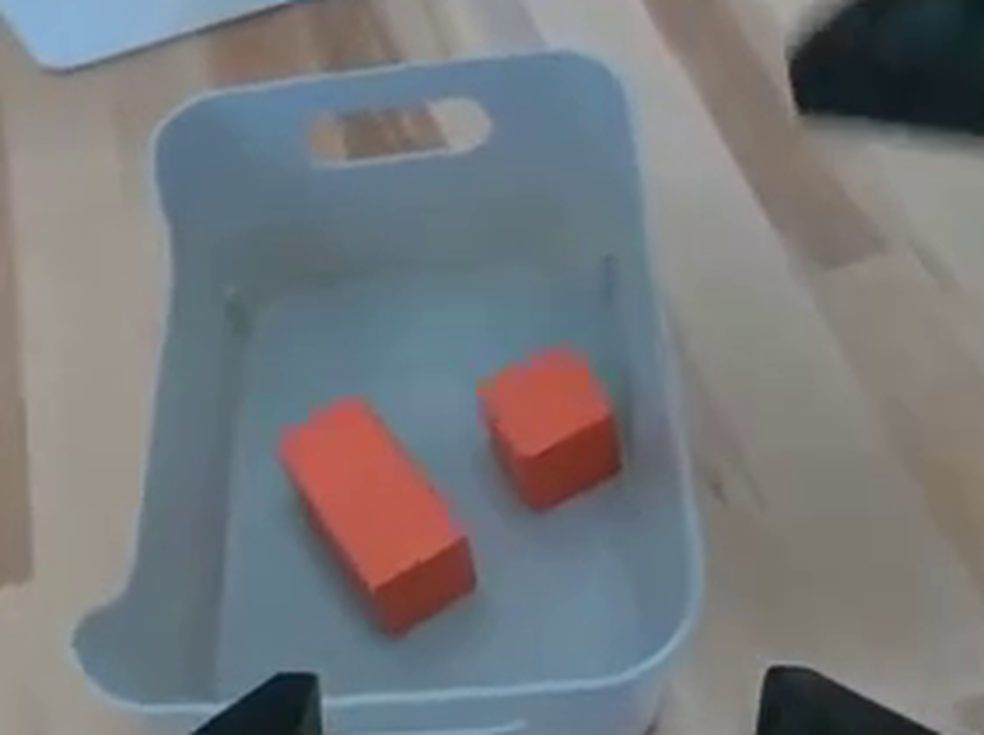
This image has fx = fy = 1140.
The actual length of the block located at (376,505) is close to 6.6 cm.
Edge to edge, the block located at (376,505) spans 3.1 cm.
In this image, the depth of the block located at (376,505) is roughly 30.9 cm.
